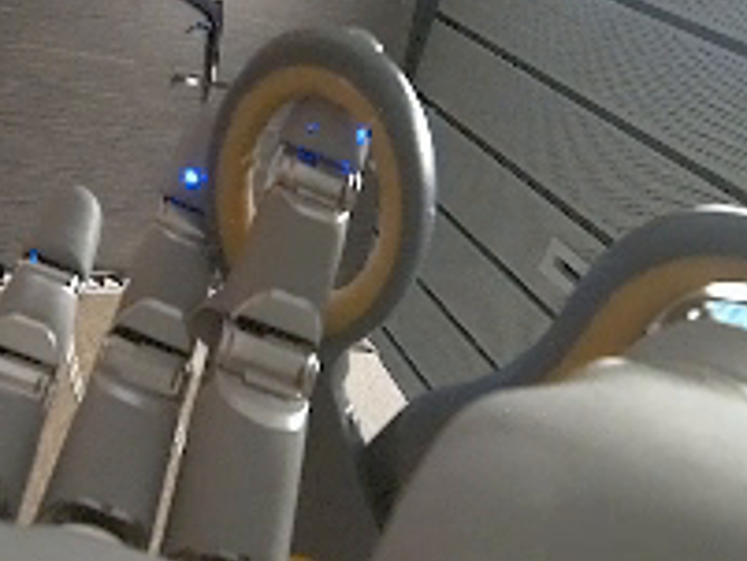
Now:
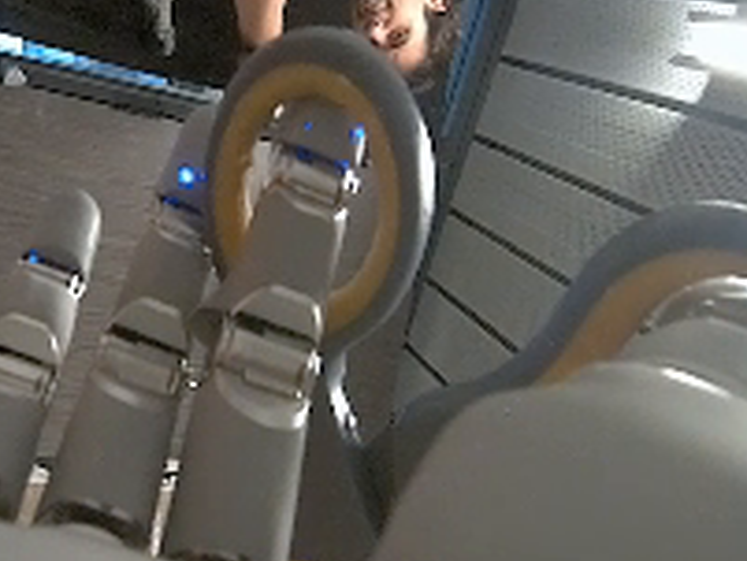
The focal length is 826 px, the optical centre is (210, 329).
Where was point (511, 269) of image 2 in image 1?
[503, 76]
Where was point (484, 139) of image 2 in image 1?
out of view
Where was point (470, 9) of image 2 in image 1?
out of view
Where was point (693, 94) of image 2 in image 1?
out of view
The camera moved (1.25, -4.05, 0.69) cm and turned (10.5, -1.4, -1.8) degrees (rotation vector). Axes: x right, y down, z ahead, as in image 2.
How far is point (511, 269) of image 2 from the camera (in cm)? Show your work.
Same point in image 1: (503, 76)
Lens distortion: small, but non-square pixels can throw off triangulation
Depth by eye ~ 208.0 cm
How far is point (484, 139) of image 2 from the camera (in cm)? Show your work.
Same point in image 1: out of view, so can't triangulate
Depth by eye ~ 223.4 cm
